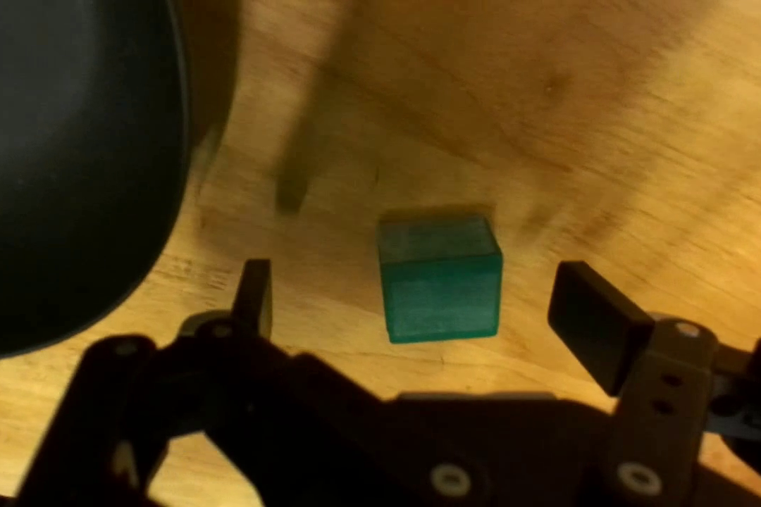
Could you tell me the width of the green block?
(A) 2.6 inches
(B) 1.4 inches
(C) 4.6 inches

(B)

